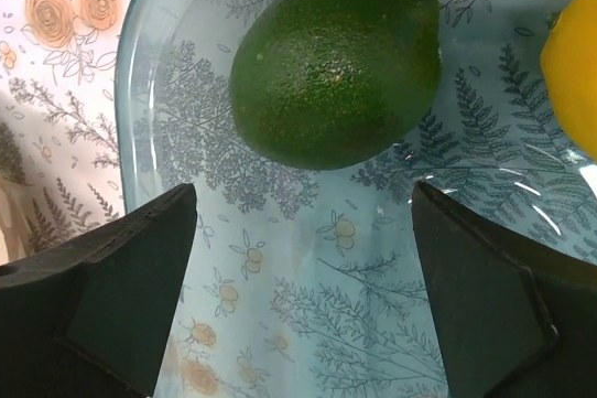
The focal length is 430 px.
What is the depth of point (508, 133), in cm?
17.7
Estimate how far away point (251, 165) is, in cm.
23.0
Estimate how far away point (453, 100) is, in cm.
18.2
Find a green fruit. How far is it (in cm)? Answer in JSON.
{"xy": [335, 77], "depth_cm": 13.3}
